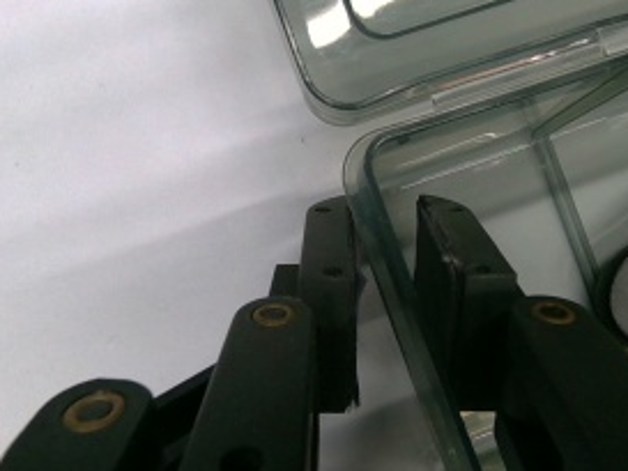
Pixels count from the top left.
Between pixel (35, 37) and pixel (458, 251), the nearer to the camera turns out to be pixel (458, 251).
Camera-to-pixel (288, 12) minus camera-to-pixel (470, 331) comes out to 4.2 cm.
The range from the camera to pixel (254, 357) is 6.3 cm.
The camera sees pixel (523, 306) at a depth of 7.0 cm.
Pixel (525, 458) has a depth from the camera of 6.4 cm.
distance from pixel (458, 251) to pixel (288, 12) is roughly 7.2 cm
